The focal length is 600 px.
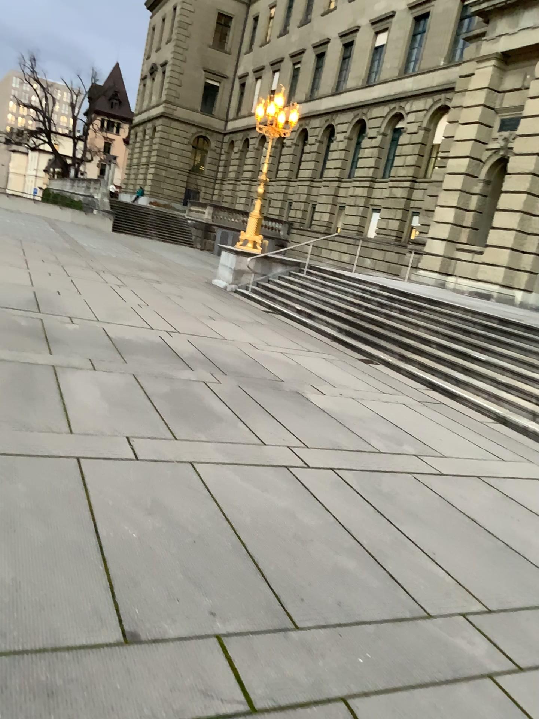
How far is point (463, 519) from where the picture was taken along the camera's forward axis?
4.20 meters

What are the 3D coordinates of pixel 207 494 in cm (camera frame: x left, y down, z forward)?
(37, 88, 366)

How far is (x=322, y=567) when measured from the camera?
311 centimetres

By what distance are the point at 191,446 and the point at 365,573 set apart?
170 cm

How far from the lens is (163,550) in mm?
2912

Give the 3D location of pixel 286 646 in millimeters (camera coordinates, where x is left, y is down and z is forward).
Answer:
(-73, 1201, 2434)

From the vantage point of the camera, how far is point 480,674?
2.53m

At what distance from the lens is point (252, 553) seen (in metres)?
3.08

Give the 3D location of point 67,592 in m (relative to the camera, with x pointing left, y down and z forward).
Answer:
(0.83, 0.99, 2.45)

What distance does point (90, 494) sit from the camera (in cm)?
330

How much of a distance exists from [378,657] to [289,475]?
186 centimetres

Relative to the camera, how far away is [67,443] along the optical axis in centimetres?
389

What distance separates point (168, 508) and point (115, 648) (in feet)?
3.83

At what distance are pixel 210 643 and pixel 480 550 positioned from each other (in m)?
2.12

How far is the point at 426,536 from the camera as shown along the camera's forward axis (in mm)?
3779

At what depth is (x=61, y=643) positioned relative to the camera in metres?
2.17

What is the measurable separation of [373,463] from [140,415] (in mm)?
1939
